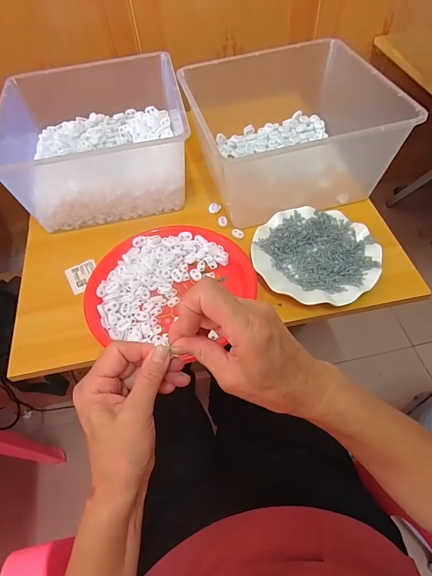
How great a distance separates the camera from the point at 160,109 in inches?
27.83

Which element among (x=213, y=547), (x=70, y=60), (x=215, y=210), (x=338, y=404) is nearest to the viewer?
(x=338, y=404)

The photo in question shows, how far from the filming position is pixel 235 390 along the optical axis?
24.7 cm

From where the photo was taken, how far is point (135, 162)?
528mm

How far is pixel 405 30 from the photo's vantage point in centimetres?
94.1

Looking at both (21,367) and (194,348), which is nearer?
(194,348)

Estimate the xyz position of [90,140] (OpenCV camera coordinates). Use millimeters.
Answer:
(-242, -278, 678)

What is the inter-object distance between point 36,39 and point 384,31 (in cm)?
83.0

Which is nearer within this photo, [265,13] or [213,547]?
[213,547]

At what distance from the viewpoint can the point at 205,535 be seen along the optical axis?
32.2 cm

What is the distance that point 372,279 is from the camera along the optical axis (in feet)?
1.57

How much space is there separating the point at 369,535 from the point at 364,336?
28.18 inches

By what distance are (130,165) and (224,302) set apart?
0.39 m

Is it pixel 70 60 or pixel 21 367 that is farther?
pixel 70 60

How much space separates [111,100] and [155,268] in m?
0.39

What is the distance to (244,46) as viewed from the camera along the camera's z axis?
0.88 metres

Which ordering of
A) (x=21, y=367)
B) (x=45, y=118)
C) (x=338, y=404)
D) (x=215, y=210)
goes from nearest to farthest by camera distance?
(x=338, y=404)
(x=21, y=367)
(x=215, y=210)
(x=45, y=118)

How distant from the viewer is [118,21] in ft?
2.62

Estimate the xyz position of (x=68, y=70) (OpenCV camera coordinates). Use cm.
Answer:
(-26.6, -38.7, 64.7)

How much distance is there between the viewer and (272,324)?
237 millimetres

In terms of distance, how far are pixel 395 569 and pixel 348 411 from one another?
7.47 inches

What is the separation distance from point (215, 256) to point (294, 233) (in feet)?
0.42

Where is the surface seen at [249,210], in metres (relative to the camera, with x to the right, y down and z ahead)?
(0.057, -0.131, 0.607)
